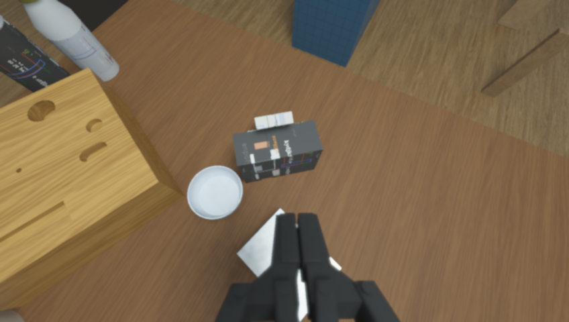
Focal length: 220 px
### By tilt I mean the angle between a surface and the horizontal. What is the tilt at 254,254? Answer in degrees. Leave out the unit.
0

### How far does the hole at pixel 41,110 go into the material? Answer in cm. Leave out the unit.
2

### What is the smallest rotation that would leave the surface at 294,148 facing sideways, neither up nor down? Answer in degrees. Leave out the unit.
90

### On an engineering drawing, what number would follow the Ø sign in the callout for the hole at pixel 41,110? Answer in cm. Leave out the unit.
3

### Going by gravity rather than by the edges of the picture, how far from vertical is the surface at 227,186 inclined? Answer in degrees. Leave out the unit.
90

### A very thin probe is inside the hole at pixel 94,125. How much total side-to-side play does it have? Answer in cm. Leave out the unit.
2

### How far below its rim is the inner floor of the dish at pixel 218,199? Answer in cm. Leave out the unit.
2

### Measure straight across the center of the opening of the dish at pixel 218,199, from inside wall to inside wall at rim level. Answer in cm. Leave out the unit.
7

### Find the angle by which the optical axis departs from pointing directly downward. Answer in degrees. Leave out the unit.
21

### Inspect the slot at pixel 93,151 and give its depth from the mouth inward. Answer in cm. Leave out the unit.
1

